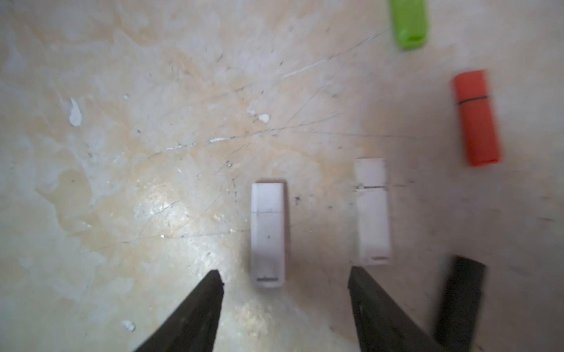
How wide does the hand have to open to take the white USB drive, in mm? Just the number. -> 22
Give the depth of the white USB drive relative to the camera. In mm, please. Just the number. -> 121
Camera distance of the desk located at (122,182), in mm? Just the number. -> 123
